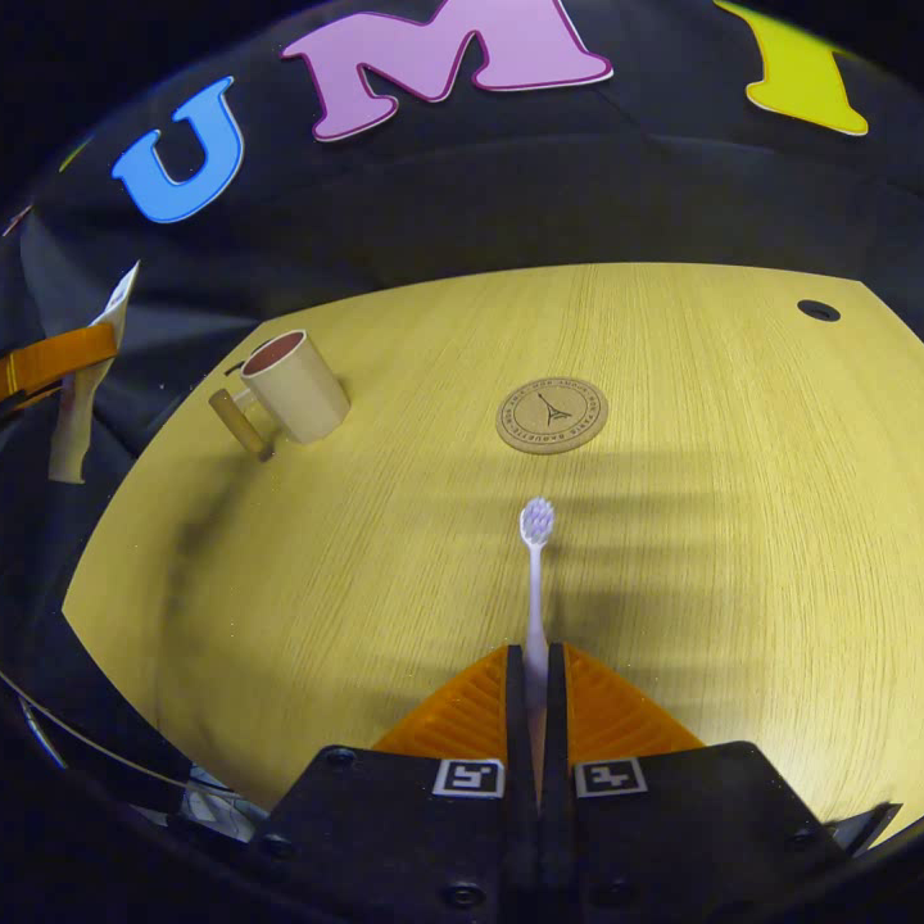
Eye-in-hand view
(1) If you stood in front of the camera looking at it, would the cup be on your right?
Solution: yes
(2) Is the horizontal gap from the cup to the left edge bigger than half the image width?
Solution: no
